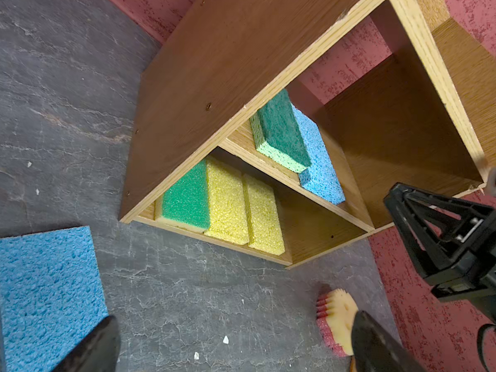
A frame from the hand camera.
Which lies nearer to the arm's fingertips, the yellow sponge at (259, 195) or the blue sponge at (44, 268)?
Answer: The blue sponge.
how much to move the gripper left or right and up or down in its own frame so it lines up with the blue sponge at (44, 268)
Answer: Left by 16.2 cm; down by 9.1 cm.
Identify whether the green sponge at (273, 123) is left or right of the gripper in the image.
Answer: Right.
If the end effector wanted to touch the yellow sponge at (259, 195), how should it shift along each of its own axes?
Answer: Right by 4.7 cm; down by 17.2 cm; forward by 36.0 cm.
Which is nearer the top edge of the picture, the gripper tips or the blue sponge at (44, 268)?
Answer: The blue sponge at (44, 268).
